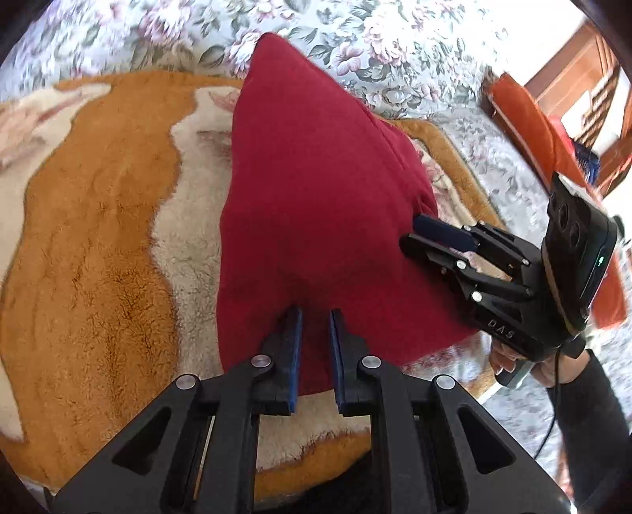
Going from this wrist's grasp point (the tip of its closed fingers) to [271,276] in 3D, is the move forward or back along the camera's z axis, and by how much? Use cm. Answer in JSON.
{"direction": "back", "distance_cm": 3.4}

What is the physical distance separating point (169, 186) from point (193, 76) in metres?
0.242

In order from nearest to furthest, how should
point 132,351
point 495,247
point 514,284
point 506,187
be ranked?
point 132,351, point 514,284, point 495,247, point 506,187

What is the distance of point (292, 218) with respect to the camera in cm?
10.1

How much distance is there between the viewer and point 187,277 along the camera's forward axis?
12.1 centimetres

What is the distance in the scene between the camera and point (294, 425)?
10.7 centimetres

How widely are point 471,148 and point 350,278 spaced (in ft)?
1.459

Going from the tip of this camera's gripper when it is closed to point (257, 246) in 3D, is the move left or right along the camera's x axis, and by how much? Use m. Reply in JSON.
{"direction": "left", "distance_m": 0.022}

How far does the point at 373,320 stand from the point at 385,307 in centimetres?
1.1

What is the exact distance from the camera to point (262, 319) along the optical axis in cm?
9.5

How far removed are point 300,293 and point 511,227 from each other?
38.0 centimetres

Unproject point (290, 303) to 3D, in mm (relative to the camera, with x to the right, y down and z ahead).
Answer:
(-10, 19, 102)

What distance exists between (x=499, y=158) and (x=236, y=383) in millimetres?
537

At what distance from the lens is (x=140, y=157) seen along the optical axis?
14.3 cm

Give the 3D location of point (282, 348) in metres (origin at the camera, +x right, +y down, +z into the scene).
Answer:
(-0.011, 0.031, 0.080)

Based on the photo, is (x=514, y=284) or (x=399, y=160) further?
(x=399, y=160)

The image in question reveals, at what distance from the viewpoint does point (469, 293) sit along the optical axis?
0.410 ft

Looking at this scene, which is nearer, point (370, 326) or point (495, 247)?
point (370, 326)

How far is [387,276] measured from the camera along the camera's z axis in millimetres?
134

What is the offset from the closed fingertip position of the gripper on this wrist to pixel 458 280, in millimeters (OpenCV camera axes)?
(92, -22, 3)

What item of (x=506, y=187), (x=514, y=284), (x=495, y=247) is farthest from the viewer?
(x=506, y=187)

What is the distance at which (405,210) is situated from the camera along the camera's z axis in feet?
0.529

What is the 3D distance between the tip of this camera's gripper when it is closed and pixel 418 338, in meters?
0.064

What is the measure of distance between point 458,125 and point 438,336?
1.572 ft

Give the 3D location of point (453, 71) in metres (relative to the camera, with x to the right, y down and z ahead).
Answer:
(0.310, -0.416, 0.350)

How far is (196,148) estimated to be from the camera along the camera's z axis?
0.170 meters

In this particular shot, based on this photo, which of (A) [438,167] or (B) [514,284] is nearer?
(B) [514,284]
